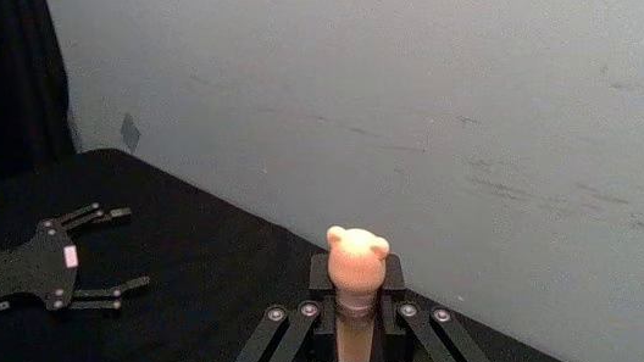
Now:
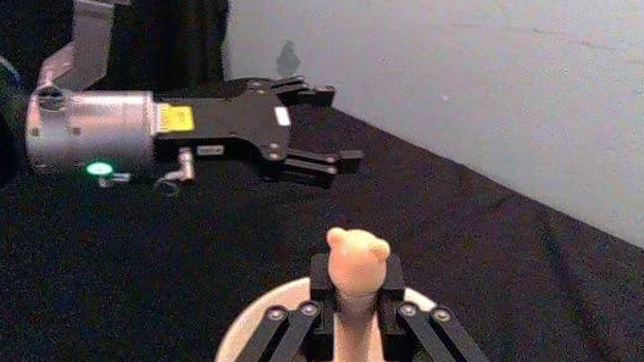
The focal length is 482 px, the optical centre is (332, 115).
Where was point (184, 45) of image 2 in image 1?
[21, 123]
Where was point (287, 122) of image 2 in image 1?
[75, 262]
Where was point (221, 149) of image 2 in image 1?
[6, 304]
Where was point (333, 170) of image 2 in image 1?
[118, 304]
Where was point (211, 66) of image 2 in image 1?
[56, 138]
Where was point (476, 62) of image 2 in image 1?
[282, 141]
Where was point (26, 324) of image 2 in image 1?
out of view
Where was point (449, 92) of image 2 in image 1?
[266, 165]
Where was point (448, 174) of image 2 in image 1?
[271, 242]
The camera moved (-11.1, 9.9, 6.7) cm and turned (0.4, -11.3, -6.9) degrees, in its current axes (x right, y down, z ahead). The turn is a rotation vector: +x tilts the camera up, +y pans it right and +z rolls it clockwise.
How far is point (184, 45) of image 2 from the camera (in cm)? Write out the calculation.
Same point in image 1: (21, 123)
Lens distortion: small
Without the rotation = (21, 123) rotated by (-0.4, 11.3, 6.9) degrees = (143, 97)
Disparity in y = 97 - 45 = 52 px
Pixels from centre = 97 - 115 = -18 px
Depth = (focal length * move down - pixels from centre * move ahead) / disparity = (482 * 9.9 - (-18) * 6.7) / 52 = (4771.8 - (-120.6)) / 52 = 4892.4 / 52 = 94.1 cm
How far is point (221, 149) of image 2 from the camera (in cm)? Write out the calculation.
Same point in image 1: (6, 304)
Lens distortion: small
Without the rotation = (6, 304) rotated by (-0.4, 11.3, 6.9) degrees = (111, 257)
Disparity in x = 111 - 221 = -110 px
Pixels from centre = 111 - 332 = -221 px
Depth = (focal length * move right - pixels from centre * move ahead) / disparity = (482 * (-11.1) - (-221) * 6.7) / (-110) = (-5350.2 - (-1480.7)) / (-110) = -3869.5 / (-110) = 35.2 cm
